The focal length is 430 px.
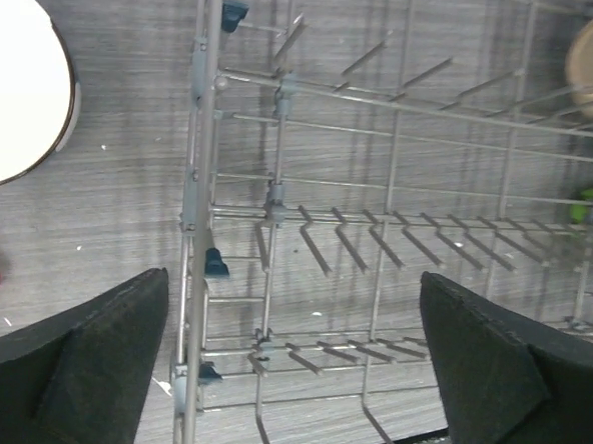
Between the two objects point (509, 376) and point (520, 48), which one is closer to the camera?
point (509, 376)

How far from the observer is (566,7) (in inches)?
15.17

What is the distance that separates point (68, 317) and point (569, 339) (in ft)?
0.35

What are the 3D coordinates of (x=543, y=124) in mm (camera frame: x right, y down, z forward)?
(232, -92, 402)

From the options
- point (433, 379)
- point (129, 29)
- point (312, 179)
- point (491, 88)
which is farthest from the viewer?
point (433, 379)

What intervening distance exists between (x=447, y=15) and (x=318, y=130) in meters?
0.15

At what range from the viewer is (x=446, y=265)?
399 mm

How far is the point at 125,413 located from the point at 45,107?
182 millimetres

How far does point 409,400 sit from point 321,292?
0.15 metres

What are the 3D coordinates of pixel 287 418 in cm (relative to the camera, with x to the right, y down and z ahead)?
(-0.7, 17.3, 37.8)

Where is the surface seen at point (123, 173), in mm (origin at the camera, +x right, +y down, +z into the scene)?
(-121, -34, 303)

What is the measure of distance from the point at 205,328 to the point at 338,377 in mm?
131

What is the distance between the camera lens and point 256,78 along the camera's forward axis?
318 millimetres

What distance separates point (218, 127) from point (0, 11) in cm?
14.0

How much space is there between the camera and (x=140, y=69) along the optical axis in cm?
29.4

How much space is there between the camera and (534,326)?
0.296ft

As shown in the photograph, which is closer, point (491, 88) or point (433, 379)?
point (491, 88)

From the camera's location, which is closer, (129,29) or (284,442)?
(129,29)

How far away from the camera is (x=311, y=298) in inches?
14.31

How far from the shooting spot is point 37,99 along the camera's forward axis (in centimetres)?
22.6

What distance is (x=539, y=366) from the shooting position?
0.07 metres

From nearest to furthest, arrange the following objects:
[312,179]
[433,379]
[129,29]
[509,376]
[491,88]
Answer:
[509,376]
[129,29]
[312,179]
[491,88]
[433,379]

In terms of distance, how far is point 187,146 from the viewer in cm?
31.2
